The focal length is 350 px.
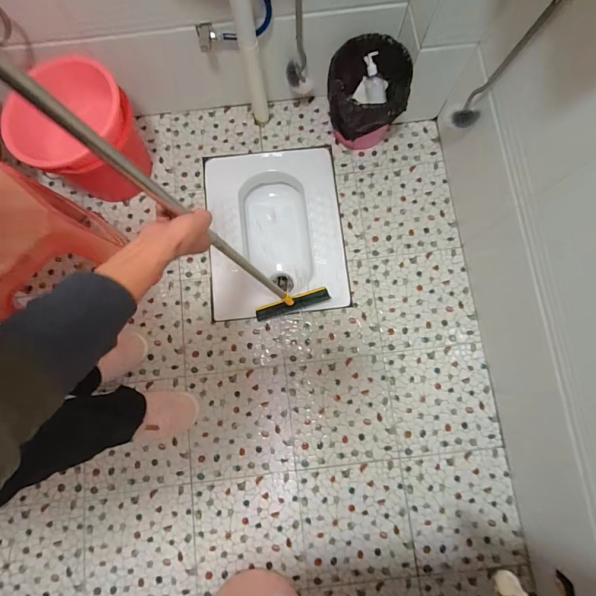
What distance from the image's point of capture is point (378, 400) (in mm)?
1022

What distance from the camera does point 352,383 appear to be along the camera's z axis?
103.5cm

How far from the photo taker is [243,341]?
105.5 cm

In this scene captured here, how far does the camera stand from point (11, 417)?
0.836ft

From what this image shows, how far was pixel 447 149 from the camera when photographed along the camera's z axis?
1085 mm

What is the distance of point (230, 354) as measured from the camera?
104.9cm

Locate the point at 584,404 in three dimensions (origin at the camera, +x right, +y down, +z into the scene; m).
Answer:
(0.593, 0.220, 0.716)

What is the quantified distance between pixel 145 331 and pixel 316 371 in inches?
20.84

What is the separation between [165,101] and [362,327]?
3.131 feet

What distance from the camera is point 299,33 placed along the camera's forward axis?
0.963 metres

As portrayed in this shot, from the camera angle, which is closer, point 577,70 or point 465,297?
point 577,70

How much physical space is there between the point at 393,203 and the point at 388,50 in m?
0.429

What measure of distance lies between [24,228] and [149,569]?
929 millimetres

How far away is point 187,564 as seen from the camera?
94.9 cm

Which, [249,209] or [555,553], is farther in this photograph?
[249,209]

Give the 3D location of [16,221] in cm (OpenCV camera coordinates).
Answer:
(-53.2, -14.5, 65.5)

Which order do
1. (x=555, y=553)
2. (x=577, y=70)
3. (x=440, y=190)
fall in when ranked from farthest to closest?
(x=440, y=190) → (x=555, y=553) → (x=577, y=70)

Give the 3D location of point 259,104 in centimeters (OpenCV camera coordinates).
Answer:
(-13.0, -65.5, 117.4)

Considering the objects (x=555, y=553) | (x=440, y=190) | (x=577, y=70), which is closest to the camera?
(x=577, y=70)

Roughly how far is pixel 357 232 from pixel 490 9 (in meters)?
0.623

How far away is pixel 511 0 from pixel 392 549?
1.408 metres

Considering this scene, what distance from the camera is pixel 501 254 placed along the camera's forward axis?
1.000 m

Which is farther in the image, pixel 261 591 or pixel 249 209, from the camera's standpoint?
pixel 249 209
